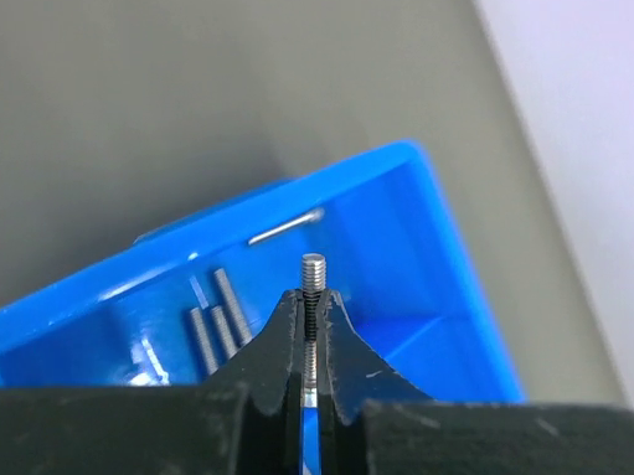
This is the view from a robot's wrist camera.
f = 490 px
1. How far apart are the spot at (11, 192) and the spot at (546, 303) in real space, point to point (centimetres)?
40.9 cm
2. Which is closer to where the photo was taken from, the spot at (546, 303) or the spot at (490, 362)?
The spot at (490, 362)
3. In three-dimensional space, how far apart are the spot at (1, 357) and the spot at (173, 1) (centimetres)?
21.1 cm
